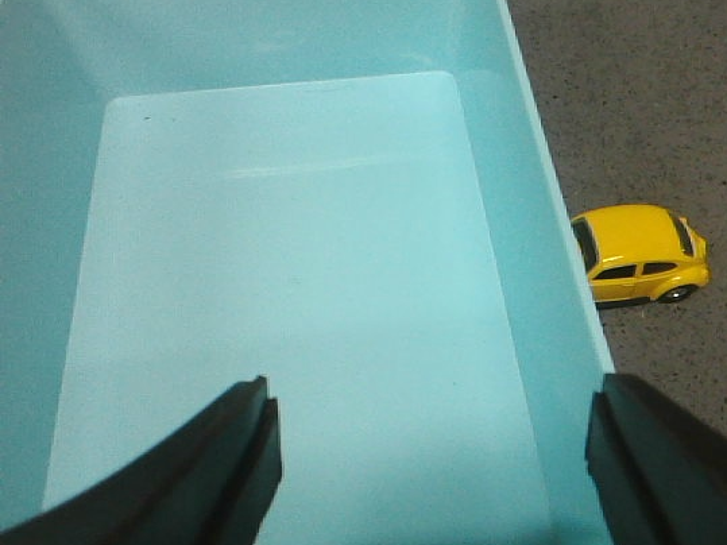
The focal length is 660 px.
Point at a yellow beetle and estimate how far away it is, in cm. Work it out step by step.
Position in the image: (642, 254)
Opposite edges: (638, 205), (644, 301)
Apparent span = sqrt((644 - 638)^2 + (301 - 205)^2) = 96 px
True span ≈ 4.8 cm
Distance = focal length * true span / apparent span = 660 * 4.8 / 96 = 33.0 cm
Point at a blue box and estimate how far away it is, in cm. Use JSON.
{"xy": [283, 177], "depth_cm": 37.8}
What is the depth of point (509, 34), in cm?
29.0
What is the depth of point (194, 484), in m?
0.085
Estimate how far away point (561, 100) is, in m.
0.415
